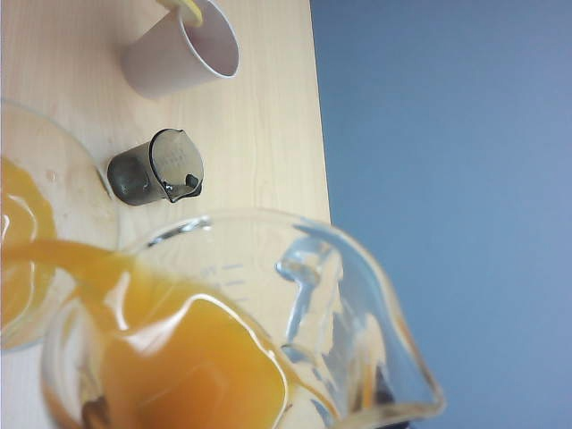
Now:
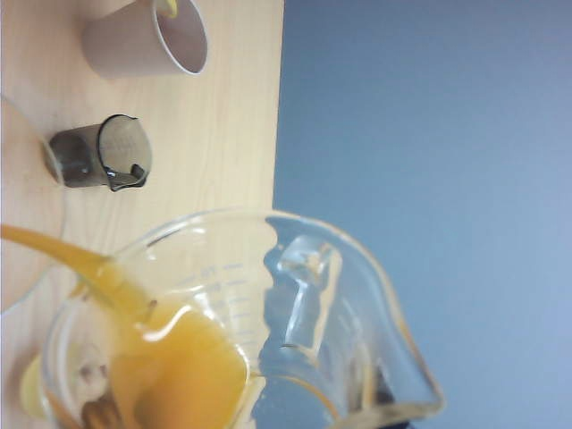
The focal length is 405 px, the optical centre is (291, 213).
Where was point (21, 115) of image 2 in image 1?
[79, 146]
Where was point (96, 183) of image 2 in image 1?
[157, 198]
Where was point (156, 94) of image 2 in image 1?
[198, 104]
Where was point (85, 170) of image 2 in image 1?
[145, 187]
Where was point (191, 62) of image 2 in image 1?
[225, 66]
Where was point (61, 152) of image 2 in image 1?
[121, 174]
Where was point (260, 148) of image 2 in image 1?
[307, 140]
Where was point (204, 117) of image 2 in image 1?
[247, 119]
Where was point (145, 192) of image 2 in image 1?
[203, 200]
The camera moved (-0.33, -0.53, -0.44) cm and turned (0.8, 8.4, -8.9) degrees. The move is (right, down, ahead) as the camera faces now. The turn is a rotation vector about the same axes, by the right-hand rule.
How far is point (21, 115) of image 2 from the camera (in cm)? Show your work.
Match in image 1: (79, 146)
Lens distortion: small
Without the rotation = (79, 146) rotated by (-0.8, -8.4, 8.9) degrees = (12, 106)
Disparity in x = 12 - 21 = -9 px, too small to triangulate
Depth by eye ≈ 31.4 cm
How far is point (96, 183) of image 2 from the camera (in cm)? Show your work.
Match in image 1: (157, 198)
Lens distortion: small
Without the rotation = (157, 198) rotated by (-0.8, -8.4, 8.9) degrees = (91, 176)
Disparity in y = 176 - 183 = -7 px, too small to triangulate
Depth by eye ≈ 33.4 cm
